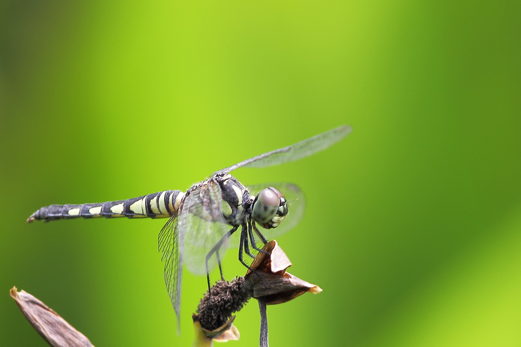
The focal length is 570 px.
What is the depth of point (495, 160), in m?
0.079
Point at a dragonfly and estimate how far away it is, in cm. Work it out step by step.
Position in the image: (212, 214)
Endpoints: (29, 221), (350, 130)
Size in pixels = sqrt((350 - 29)**2 + (221 - 130)**2) = 334 px
Actual size ~ 4.4 cm
Distance = focal length * actual size / size in pixels = 570 * 4.4 / 334 = 7.5 cm
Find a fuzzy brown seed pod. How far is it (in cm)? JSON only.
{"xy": [222, 303], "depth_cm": 5.8}
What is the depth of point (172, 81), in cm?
8.6
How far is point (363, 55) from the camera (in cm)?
8.6
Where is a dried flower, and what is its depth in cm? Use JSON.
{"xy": [275, 277], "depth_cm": 5.7}
